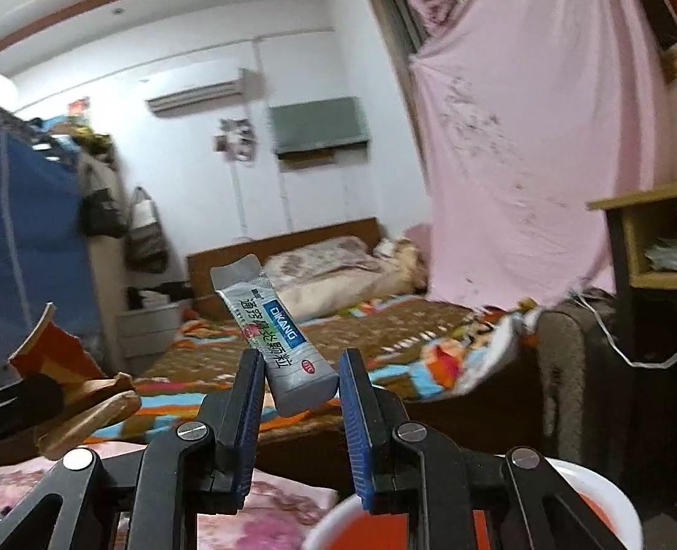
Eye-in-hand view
**Between the point at 457,187 and the point at 203,189, which is at greater depth?**
The point at 203,189.

**Can the camera see the sachet right now?**
Yes.

